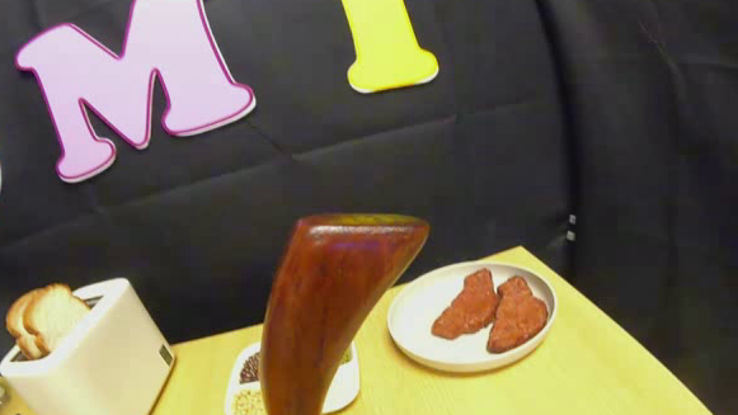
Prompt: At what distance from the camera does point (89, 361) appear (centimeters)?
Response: That's 32.7 cm.

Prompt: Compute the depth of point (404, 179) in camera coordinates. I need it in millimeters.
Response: 673 mm, roughly.

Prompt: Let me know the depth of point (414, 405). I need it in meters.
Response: That's 0.343 m.

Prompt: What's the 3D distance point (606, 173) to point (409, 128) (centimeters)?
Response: It comes to 38.8 cm.

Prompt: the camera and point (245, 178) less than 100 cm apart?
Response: yes

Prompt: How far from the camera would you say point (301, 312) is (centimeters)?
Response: 8.7 cm, roughly.

